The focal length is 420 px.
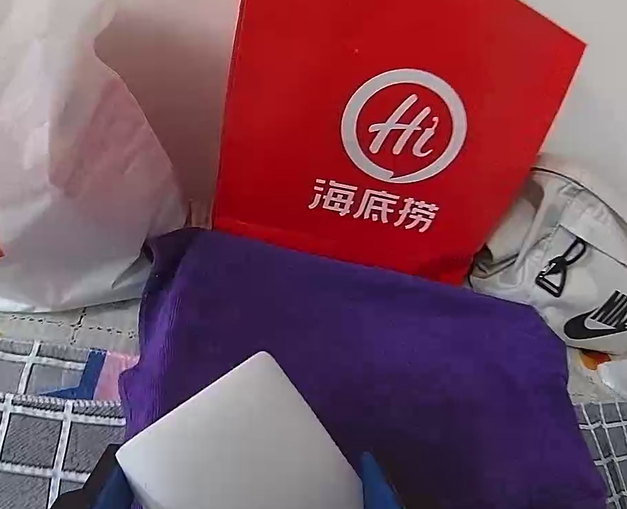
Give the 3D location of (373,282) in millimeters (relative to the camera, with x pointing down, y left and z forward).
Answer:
(21, -48, 336)

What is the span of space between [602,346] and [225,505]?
499mm

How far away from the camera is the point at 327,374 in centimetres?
28.8

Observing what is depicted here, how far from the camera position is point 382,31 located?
22.4cm

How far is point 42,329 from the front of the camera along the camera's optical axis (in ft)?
0.81

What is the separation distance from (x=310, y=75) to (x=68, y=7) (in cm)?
14.2

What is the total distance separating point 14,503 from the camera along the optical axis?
15.9 cm

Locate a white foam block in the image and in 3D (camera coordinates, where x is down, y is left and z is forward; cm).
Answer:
(247, 507), at (6.2, 1.5, 9.0)

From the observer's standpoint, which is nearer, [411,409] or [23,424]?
[23,424]

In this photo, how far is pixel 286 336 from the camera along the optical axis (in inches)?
11.63

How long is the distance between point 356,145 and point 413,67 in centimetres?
6.6

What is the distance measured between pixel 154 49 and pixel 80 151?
0.18 meters

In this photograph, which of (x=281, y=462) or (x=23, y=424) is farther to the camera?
(x=23, y=424)

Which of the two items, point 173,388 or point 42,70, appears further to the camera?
point 173,388

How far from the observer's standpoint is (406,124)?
0.26 meters

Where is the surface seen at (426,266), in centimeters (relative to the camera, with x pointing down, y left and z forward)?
(0.7, -9.5, 35.0)

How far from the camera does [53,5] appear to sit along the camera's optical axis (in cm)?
13.0

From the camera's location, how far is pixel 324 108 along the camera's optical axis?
255mm
